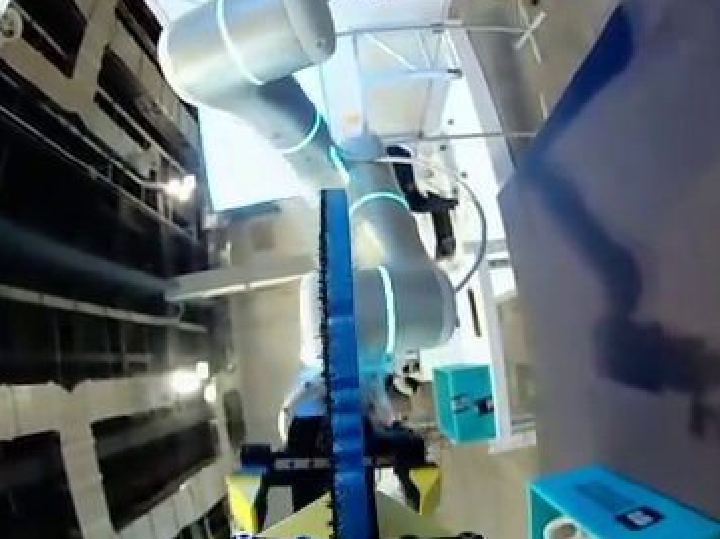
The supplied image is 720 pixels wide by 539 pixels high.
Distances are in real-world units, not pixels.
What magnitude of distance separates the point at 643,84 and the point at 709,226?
0.20 m

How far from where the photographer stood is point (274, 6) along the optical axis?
354mm

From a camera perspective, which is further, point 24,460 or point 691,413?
point 24,460

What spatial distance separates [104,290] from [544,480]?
661.5 cm

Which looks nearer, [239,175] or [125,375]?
[239,175]

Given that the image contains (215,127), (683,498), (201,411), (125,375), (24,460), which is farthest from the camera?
(201,411)

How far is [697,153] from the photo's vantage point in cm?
33.7

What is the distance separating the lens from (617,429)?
0.55 m

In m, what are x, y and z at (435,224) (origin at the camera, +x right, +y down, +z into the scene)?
(0.720, -0.439, 3.989)

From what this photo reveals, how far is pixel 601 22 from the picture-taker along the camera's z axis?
1.37m

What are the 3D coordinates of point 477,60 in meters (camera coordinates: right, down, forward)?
(0.896, -1.667, 2.912)

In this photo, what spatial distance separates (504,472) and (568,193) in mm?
3739

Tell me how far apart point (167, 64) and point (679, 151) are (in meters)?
0.57

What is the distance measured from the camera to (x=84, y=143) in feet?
17.36

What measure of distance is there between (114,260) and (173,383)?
2.58 metres

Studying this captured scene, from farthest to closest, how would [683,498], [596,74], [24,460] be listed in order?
[24,460], [596,74], [683,498]

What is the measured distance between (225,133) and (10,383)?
4.45 metres

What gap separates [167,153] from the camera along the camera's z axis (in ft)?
24.52

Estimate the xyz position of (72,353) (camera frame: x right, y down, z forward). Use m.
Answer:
(-4.070, 1.031, 4.833)

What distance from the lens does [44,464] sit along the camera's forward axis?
386.4cm

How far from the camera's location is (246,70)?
0.39 metres

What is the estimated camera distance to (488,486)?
4.05 metres

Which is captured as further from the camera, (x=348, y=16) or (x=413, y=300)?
(x=348, y=16)
